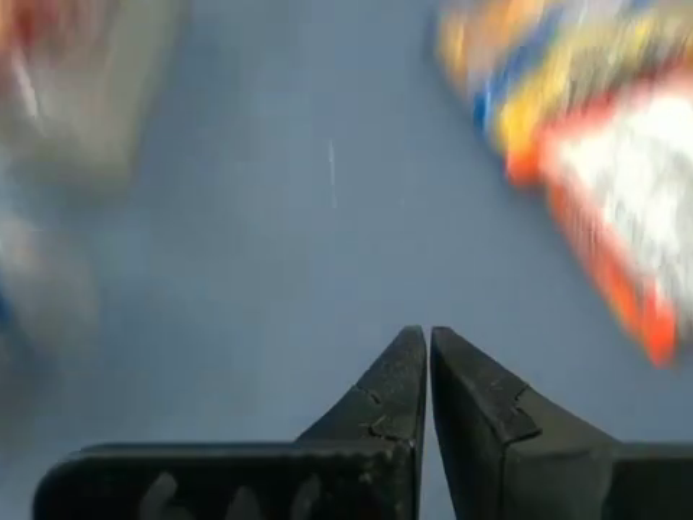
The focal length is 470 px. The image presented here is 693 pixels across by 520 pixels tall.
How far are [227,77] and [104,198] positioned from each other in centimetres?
11.7

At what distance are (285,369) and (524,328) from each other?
0.138 metres

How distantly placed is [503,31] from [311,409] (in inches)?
9.69

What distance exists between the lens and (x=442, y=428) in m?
0.087

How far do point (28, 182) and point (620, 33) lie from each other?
389 mm

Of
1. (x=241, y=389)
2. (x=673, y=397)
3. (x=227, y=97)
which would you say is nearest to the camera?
(x=673, y=397)

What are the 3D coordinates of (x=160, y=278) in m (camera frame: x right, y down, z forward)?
(-0.116, 0.011, 0.304)

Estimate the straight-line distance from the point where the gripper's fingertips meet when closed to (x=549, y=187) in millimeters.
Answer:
170

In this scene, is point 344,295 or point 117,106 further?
point 117,106

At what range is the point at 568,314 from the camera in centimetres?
24.8

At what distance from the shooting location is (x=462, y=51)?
11.16 inches

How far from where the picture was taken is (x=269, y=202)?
30.2 cm

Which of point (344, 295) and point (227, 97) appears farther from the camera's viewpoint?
point (227, 97)

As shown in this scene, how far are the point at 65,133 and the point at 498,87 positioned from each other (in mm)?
266

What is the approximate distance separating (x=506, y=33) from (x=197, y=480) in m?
0.295

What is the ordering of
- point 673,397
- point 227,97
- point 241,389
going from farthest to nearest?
point 227,97, point 241,389, point 673,397

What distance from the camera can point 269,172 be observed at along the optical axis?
30.8 centimetres

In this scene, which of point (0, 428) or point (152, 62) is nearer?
point (0, 428)

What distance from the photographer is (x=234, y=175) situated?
1.025 feet

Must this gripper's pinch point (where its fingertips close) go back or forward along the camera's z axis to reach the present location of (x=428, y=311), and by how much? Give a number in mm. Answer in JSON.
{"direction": "forward", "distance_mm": 157}

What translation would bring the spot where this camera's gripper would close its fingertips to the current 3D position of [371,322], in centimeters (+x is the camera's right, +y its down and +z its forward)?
(-0.4, 1.6, 16.2)

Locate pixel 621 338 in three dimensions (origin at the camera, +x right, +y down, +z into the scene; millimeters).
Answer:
(148, 42, 239)

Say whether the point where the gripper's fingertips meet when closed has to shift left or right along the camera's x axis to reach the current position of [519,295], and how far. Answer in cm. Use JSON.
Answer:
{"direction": "right", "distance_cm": 7.8}

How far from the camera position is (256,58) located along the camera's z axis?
333 mm

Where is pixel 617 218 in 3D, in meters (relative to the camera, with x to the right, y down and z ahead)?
(0.133, -0.020, 0.218)

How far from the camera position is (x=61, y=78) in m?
0.282

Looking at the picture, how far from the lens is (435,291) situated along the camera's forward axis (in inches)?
10.50
